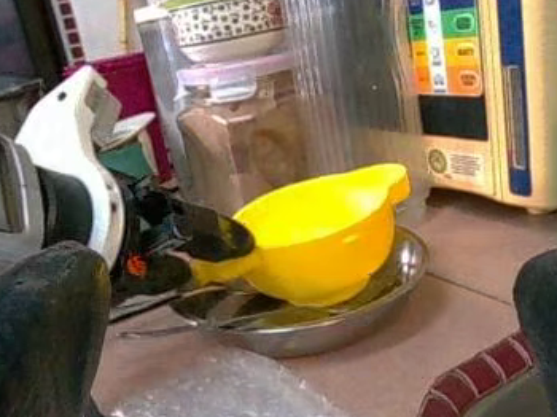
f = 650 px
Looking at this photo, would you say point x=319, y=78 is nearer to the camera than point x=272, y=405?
no
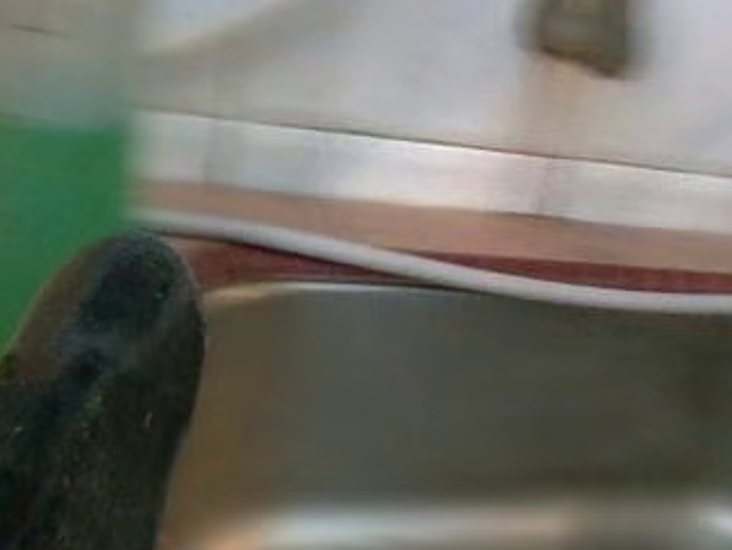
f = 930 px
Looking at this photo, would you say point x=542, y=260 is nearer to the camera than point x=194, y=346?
no
